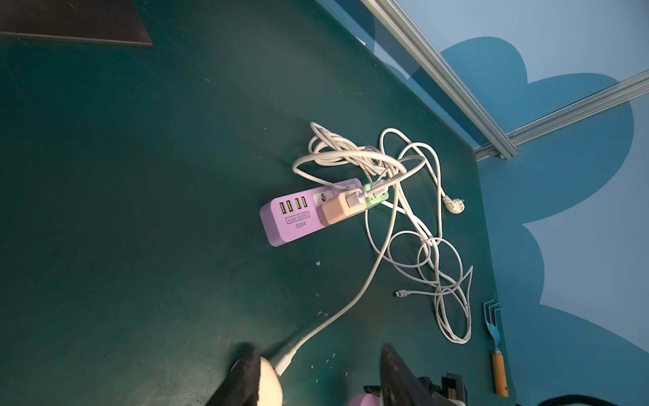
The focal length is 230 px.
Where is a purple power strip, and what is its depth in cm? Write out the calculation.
Location: (289, 216)
Edge pixels: (295, 193), (311, 232)
Span in the image = √((311 − 295)² + (232 − 193)²) = 42 px
Physical span ≈ 4.7 cm
Distance = focal length × physical span ÷ span in the image = 230 × 4.7 ÷ 42 = 25.7 cm
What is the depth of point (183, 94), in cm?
24.3
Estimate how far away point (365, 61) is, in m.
0.463
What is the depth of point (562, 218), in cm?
59.4
